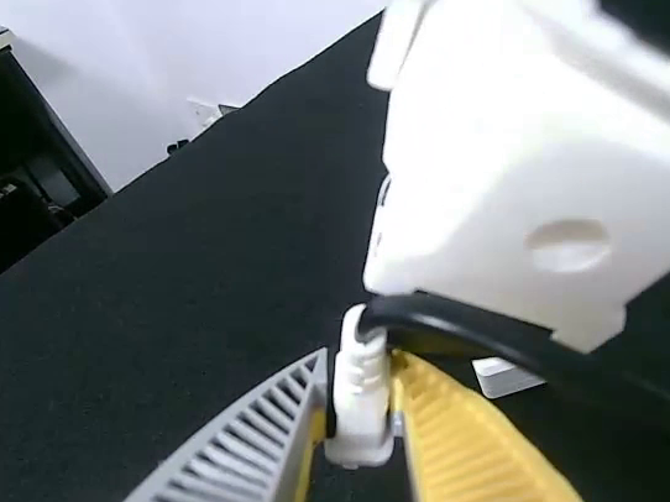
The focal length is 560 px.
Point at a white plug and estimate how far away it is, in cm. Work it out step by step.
Location: (357, 424)
Edge pixels: (356, 466), (372, 331)
Size in pixels = √((372 - 356)² + (466 - 331)²) = 136 px
Actual size ≈ 3.0 cm
Distance = focal length × actual size / size in pixels = 560 × 3.0 / 136 = 12.4 cm
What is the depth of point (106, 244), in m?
0.402
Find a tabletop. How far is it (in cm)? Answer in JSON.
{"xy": [176, 297], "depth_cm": 33.5}
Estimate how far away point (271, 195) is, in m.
0.387
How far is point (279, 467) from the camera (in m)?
0.089
